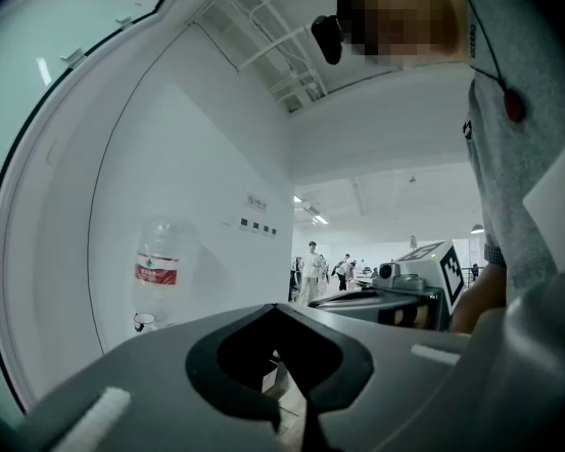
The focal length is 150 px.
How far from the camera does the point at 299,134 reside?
5.869ft

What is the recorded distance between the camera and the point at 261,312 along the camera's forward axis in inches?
3.59

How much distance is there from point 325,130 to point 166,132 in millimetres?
1578

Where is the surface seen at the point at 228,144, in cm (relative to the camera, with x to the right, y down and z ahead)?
(-40.6, -62.0, 105.8)

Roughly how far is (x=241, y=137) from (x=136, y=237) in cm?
106.3

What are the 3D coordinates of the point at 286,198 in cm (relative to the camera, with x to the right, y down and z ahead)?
(4.5, -29.7, 167.0)

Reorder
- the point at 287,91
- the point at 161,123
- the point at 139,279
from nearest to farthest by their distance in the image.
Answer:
the point at 139,279, the point at 161,123, the point at 287,91

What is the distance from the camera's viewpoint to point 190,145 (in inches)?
31.81

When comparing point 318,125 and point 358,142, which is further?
point 318,125

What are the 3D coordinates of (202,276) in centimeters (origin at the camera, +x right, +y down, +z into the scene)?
(-49.1, 31.1, 85.6)

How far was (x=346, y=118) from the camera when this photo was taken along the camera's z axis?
1.46m

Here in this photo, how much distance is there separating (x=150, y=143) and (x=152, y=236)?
0.53 meters

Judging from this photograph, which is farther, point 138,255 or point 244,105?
point 244,105

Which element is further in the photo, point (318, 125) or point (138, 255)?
point (318, 125)

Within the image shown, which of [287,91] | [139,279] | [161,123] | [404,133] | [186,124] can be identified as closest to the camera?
[139,279]

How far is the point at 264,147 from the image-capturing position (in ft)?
4.61

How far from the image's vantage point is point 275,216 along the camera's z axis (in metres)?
1.50

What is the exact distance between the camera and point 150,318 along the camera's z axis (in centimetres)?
39.5

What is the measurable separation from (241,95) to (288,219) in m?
1.33

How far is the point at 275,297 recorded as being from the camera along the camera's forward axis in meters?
1.43

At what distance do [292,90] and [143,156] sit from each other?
1870 millimetres

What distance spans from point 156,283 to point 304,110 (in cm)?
232.1

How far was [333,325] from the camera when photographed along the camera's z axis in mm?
70
